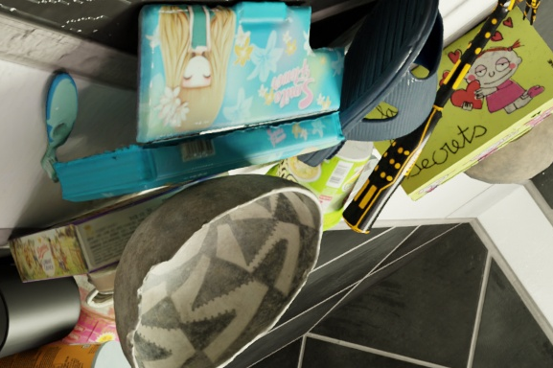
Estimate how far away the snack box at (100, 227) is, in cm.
73.3
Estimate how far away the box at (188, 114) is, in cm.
65.0
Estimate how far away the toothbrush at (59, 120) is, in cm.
60.0
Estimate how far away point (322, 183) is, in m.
0.902
